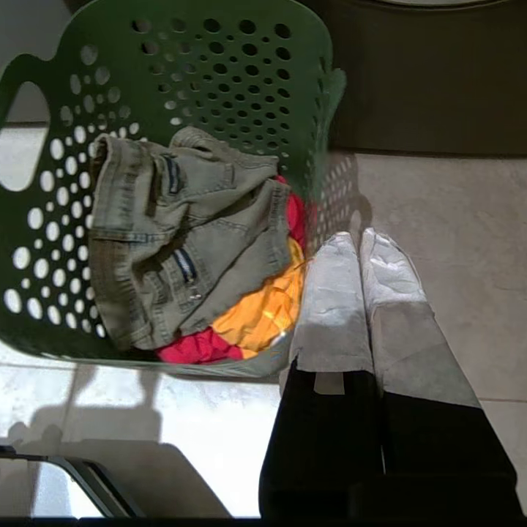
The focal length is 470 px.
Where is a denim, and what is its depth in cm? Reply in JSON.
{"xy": [188, 231], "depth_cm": 59.2}
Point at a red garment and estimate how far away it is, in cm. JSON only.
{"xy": [201, 348], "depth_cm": 62.9}
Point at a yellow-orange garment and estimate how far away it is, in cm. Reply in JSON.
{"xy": [260, 317], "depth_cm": 60.0}
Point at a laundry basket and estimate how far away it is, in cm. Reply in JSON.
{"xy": [165, 64], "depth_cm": 57.7}
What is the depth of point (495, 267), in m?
0.718
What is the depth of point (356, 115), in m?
0.690
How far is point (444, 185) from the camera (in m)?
0.766
